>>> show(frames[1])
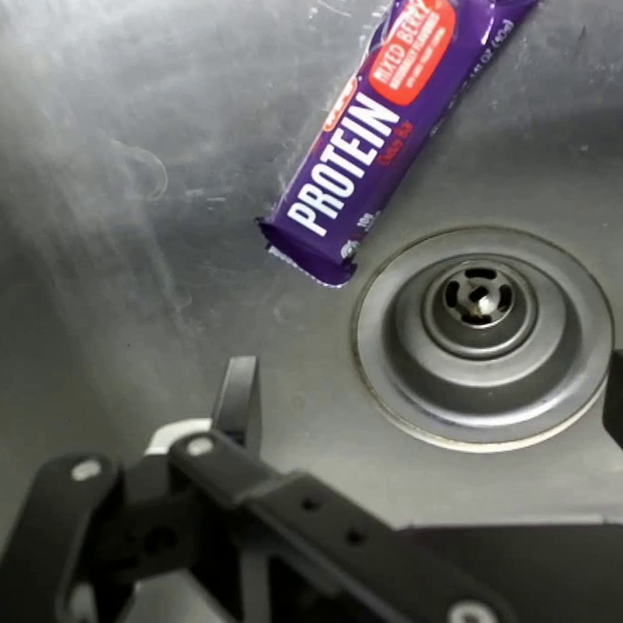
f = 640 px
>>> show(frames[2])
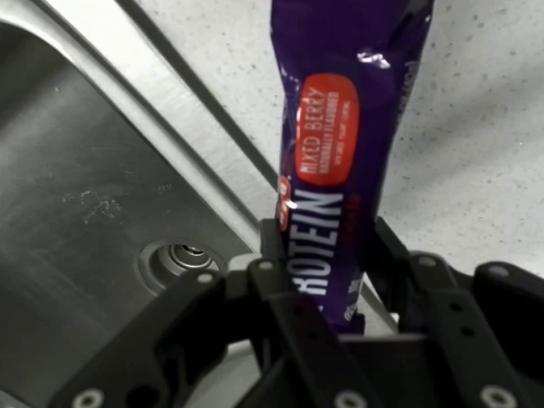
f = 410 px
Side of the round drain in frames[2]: left.
